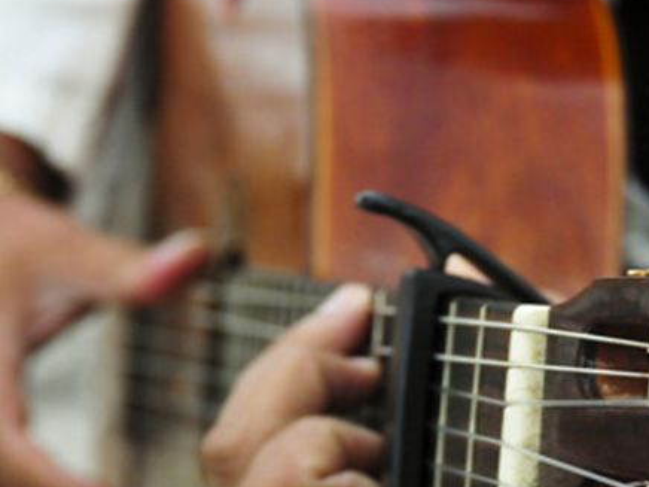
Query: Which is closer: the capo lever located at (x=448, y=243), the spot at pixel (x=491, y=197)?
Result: capo lever located at (x=448, y=243)
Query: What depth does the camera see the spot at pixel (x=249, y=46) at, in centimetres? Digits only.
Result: 72.1
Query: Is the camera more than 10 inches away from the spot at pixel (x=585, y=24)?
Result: yes
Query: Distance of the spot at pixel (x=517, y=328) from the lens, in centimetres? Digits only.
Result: 45.5
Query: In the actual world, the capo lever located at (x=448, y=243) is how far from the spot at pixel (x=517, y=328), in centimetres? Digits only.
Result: 5.5
